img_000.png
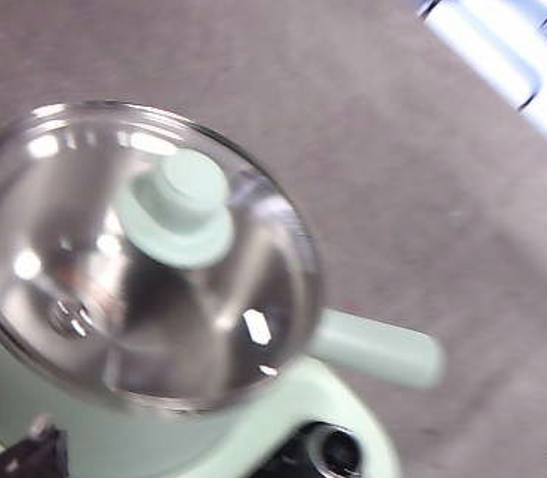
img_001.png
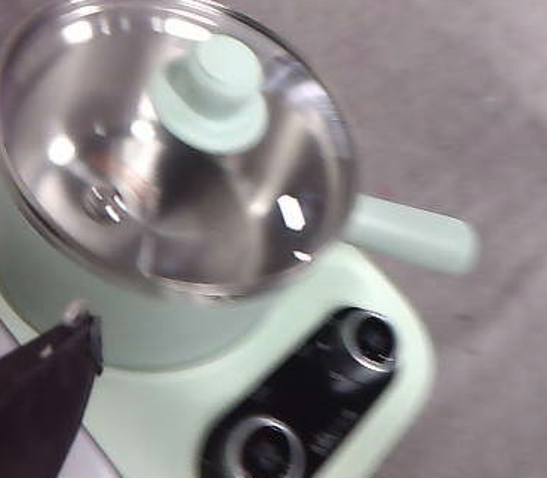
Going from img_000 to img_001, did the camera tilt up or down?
Down.

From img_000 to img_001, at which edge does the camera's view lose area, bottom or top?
Top.

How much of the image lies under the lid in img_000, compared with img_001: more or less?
Less.

